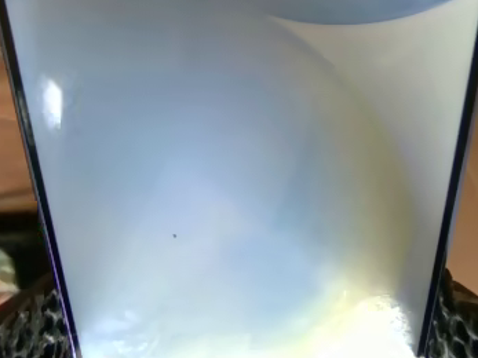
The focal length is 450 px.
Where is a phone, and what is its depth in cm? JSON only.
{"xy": [247, 29], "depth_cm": 6.6}
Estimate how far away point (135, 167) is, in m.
0.07
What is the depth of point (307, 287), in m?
0.08
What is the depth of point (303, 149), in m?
0.07
